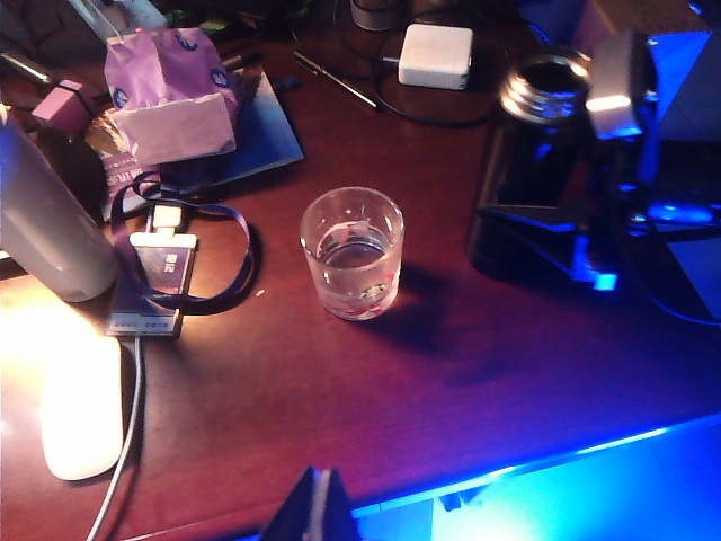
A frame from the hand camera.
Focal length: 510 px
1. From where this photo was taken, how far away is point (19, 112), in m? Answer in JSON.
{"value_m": 0.581}
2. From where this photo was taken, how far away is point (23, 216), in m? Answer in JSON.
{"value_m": 0.357}
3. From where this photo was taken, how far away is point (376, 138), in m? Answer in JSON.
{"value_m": 0.551}
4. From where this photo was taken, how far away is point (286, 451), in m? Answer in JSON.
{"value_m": 0.392}
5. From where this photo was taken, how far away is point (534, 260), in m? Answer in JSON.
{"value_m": 0.470}
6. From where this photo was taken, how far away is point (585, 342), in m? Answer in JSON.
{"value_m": 0.431}
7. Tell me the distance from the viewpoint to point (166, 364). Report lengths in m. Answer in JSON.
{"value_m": 0.428}
